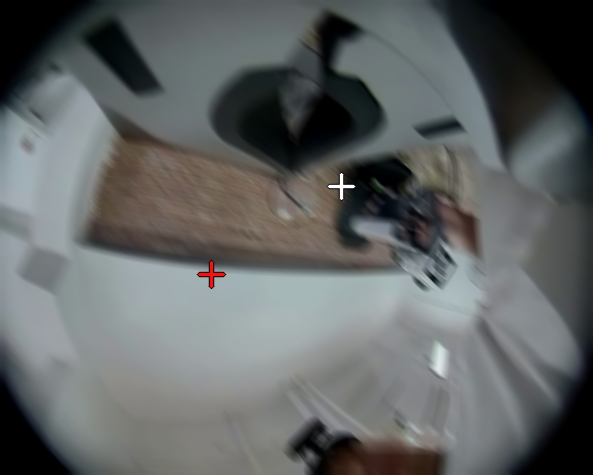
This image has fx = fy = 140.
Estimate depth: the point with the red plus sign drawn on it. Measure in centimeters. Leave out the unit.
71

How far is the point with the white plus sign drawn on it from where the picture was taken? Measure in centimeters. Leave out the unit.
144

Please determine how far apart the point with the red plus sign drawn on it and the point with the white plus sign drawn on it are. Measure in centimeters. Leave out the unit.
146

